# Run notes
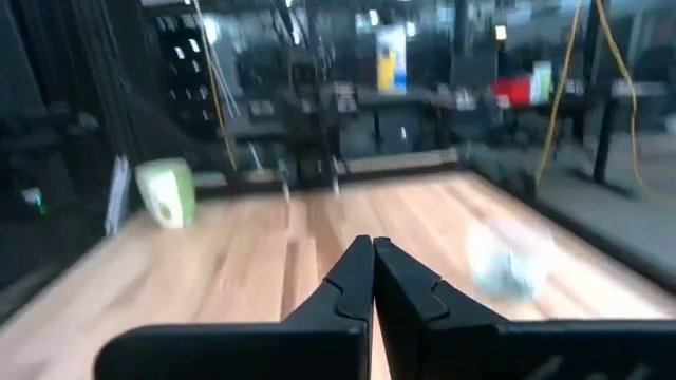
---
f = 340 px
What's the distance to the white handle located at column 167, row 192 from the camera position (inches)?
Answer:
Approximately 22.0 in.
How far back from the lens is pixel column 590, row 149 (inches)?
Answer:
Approximately 123.9 in.
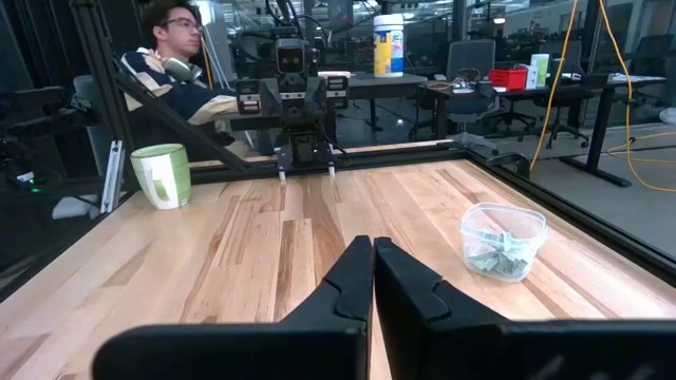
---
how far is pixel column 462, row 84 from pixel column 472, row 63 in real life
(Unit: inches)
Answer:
Approximately 23.6 in.
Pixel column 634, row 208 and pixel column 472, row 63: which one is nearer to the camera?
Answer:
Pixel column 634, row 208.
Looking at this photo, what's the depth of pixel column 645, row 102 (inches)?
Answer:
Approximately 133.0 in.
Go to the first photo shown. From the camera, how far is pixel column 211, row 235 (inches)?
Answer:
Approximately 21.6 in.
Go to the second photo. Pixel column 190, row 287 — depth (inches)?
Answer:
Approximately 15.0 in.
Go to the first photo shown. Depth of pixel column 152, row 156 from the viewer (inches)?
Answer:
Approximately 26.3 in.
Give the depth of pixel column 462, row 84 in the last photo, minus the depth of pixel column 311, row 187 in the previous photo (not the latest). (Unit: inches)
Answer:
56.2 in.
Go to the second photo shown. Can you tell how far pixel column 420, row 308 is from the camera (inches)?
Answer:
Approximately 2.5 in.
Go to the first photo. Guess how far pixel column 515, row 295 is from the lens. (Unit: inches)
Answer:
Approximately 14.4 in.
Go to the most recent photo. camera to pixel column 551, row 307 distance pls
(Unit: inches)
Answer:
Approximately 12.8 in.
